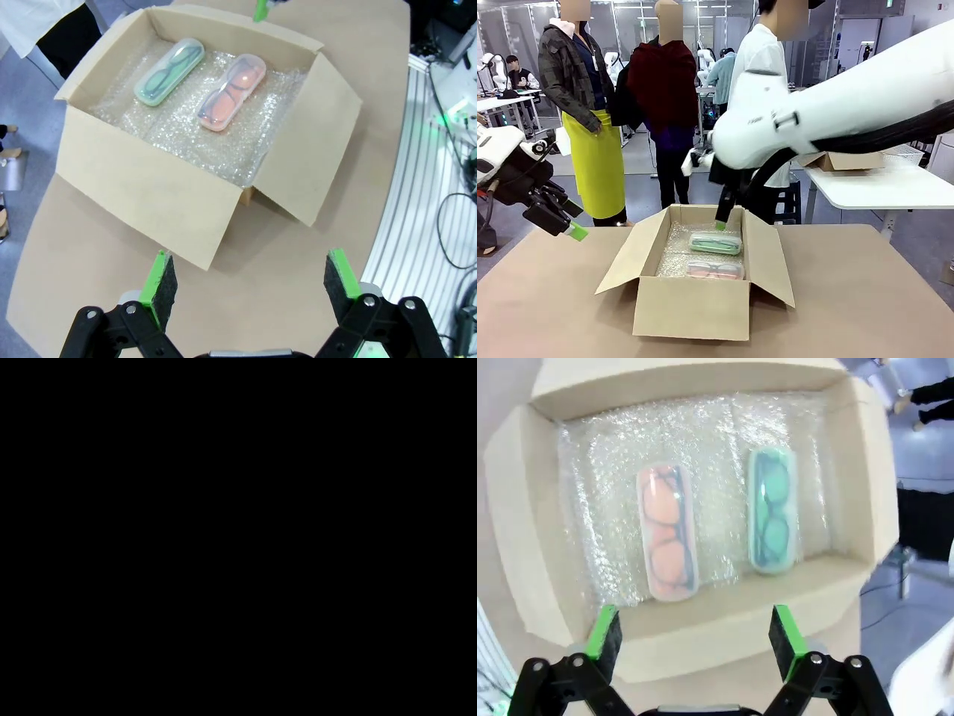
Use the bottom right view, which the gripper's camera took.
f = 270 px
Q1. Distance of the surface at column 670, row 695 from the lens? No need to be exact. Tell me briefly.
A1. I'd estimate 367 mm.

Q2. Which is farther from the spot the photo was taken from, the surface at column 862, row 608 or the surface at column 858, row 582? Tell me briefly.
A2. The more distant is the surface at column 862, row 608.

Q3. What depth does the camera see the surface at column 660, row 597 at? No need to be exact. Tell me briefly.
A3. The camera is 306 mm from the surface at column 660, row 597.

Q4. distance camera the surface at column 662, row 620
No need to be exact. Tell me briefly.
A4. About 272 mm.

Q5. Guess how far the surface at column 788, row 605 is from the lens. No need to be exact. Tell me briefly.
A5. 275 mm from the camera.

